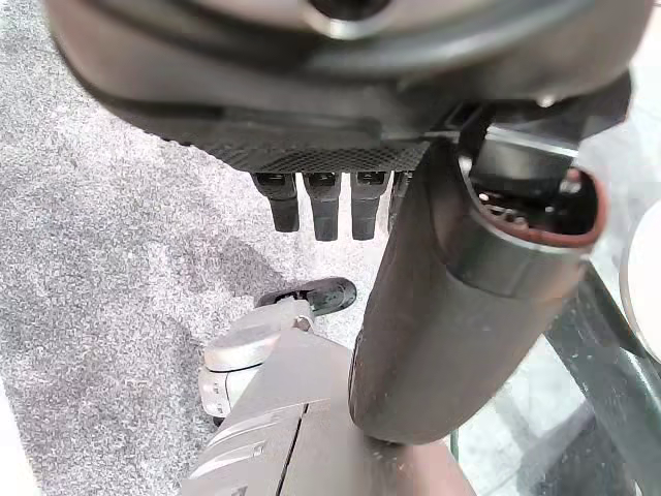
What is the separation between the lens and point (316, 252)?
59.8 centimetres

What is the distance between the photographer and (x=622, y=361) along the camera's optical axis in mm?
323

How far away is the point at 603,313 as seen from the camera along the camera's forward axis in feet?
1.034

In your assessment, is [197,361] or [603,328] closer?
[603,328]

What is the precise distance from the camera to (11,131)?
1.733ft

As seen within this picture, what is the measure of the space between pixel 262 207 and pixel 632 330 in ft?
1.790

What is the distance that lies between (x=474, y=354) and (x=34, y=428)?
28.01 inches

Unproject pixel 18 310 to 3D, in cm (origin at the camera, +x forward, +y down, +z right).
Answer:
(50.1, 7.0, -52.4)

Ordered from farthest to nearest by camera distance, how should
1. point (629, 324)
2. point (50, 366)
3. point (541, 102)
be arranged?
1. point (50, 366)
2. point (629, 324)
3. point (541, 102)

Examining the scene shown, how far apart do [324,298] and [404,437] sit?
466mm

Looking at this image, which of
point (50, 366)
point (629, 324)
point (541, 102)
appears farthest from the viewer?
point (50, 366)

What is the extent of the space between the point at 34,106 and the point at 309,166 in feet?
2.405

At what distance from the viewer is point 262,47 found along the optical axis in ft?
0.135

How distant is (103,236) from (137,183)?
0.351 feet

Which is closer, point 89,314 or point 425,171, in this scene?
point 425,171

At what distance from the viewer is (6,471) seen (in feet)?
1.588

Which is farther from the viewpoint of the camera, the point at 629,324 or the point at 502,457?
the point at 502,457

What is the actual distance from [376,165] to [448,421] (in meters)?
0.075

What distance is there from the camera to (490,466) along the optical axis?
614 millimetres

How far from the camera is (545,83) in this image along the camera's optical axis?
1.79 inches

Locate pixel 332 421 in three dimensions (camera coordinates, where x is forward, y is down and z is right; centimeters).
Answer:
(15.7, 7.7, -0.6)

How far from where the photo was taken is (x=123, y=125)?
1.832 feet

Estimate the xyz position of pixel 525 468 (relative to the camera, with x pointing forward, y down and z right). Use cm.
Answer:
(62.5, 40.0, 36.1)
